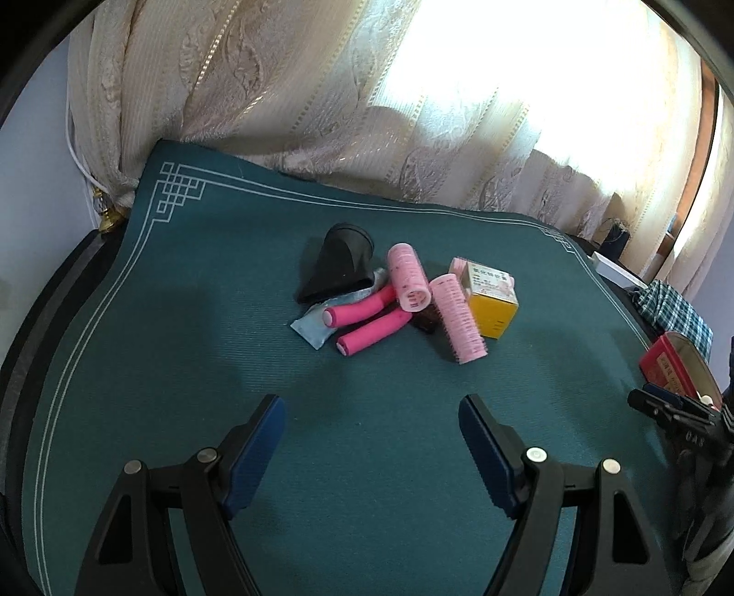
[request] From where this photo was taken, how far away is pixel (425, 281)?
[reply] ~0.226 meters.
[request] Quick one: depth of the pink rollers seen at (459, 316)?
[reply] ~0.207 meters.
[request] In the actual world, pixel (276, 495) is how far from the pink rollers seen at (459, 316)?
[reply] ~0.176 meters.
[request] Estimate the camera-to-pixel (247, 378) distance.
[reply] ~0.182 meters.
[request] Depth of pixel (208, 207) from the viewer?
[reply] ~0.314 meters.
